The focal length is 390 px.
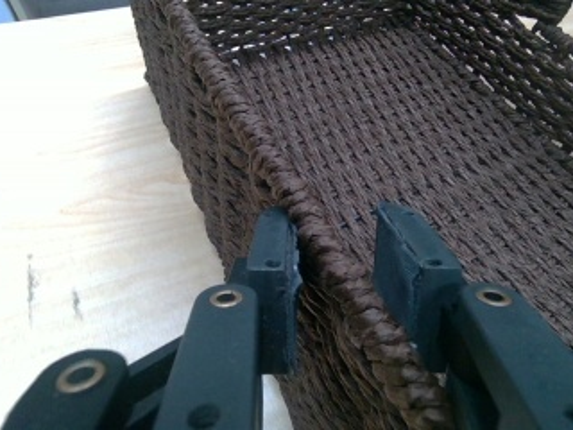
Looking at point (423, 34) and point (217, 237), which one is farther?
point (423, 34)

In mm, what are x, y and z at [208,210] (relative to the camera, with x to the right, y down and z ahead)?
(-41, -2, 204)

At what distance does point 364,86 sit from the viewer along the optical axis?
302 millimetres

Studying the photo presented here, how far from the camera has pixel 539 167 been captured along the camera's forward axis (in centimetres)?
25.7

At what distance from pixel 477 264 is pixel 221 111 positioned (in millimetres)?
165

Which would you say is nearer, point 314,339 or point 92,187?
point 314,339

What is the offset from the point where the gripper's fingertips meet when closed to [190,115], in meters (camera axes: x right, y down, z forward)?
(-0.060, -0.057, 0.081)

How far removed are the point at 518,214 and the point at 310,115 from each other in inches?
5.93

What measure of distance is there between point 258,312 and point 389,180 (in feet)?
0.64

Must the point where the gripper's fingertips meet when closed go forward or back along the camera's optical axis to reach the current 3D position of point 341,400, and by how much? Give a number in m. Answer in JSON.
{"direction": "back", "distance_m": 0.018}

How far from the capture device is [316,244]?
8.9 centimetres

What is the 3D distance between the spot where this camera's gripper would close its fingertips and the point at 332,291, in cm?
3.0

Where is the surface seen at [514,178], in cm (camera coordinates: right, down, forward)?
(15.1, -2.4, 25.2)

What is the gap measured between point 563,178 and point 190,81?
24.2 centimetres

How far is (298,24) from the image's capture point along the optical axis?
0.32 m

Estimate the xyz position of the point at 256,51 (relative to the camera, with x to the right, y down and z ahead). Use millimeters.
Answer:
(-24, -134, 318)

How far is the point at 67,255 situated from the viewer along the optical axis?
21.5 cm

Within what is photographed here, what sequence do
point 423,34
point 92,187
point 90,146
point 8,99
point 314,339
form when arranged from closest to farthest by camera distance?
point 314,339 → point 92,187 → point 90,146 → point 8,99 → point 423,34

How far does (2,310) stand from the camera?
194mm

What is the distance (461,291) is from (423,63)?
295 mm

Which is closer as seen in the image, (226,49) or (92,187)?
(92,187)

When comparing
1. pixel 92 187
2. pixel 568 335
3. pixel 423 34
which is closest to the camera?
pixel 568 335

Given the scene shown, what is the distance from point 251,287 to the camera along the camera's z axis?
0.251 ft

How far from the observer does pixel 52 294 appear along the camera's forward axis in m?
0.20

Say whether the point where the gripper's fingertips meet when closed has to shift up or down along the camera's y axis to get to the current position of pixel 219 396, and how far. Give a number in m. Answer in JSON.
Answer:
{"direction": "down", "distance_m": 0.017}

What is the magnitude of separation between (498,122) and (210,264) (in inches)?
9.11

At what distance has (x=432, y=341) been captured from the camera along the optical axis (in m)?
0.08
